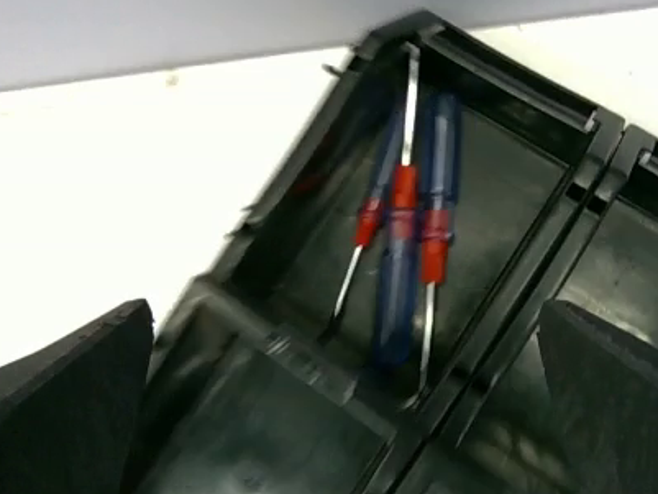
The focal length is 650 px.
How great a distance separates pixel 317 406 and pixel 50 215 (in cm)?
19.9

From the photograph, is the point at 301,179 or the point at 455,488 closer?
the point at 455,488

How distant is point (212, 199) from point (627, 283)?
231 mm

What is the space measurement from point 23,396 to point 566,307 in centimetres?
10.1

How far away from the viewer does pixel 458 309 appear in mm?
339

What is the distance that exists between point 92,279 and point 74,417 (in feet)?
0.95

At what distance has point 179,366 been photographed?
0.30m

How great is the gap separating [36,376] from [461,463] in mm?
196

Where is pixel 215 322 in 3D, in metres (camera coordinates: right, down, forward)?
(-0.050, 0.033, 0.289)

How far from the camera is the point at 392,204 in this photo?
0.34 meters

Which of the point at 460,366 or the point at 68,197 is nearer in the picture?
the point at 460,366

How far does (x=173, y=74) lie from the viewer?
392 mm

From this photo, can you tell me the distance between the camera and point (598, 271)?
330mm

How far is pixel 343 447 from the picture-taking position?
33.4cm

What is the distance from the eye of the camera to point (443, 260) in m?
0.34

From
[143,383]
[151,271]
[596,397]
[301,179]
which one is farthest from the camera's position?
[151,271]

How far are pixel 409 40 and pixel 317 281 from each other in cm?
13.6

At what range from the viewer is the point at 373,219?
0.34 meters

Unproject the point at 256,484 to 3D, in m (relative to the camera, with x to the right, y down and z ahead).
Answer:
(-0.037, 0.124, 0.344)

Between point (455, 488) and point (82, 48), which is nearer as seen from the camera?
point (455, 488)

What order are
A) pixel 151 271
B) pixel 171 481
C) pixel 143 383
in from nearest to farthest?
pixel 143 383
pixel 171 481
pixel 151 271

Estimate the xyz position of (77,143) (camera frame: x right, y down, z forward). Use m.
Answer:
(-0.154, -0.064, 0.397)

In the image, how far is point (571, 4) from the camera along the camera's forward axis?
0.34 meters
